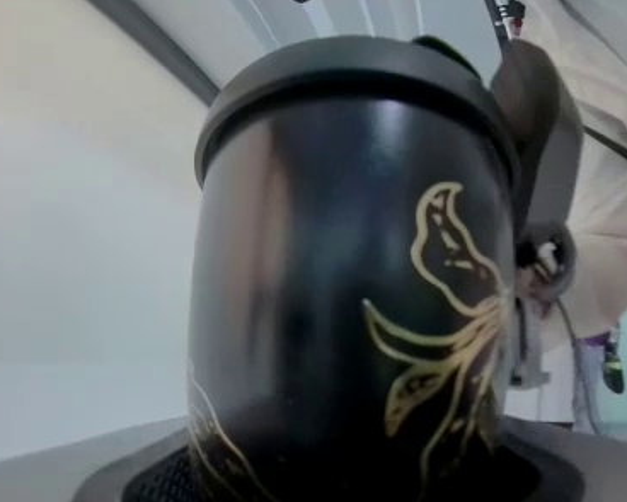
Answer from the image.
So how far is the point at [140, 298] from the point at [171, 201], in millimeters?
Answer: ~387 millimeters
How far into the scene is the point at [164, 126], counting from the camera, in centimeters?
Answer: Depth: 91.5 centimeters.
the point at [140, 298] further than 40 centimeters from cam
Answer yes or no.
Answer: Yes
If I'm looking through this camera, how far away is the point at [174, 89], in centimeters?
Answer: 93.8 centimeters.
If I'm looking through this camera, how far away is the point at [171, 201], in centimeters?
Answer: I'd estimate 95.7 centimeters.
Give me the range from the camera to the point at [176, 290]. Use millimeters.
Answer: About 961 millimeters from the camera.
